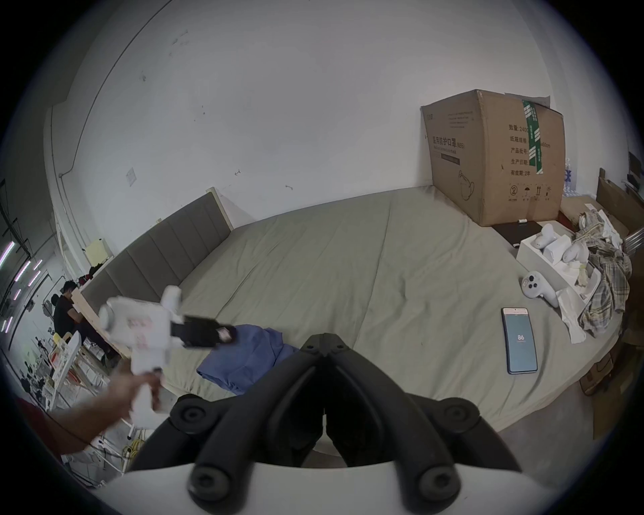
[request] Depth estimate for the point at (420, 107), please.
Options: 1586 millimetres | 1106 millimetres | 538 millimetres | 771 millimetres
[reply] 771 millimetres
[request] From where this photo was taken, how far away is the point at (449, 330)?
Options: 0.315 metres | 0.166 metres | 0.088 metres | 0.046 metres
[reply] 0.315 metres
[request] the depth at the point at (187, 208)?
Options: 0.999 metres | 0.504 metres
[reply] 0.999 metres
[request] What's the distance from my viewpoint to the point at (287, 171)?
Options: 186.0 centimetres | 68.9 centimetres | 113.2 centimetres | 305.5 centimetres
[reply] 113.2 centimetres
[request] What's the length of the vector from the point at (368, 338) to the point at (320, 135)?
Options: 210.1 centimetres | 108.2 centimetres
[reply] 108.2 centimetres
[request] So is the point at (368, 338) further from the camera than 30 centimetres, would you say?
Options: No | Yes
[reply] Yes
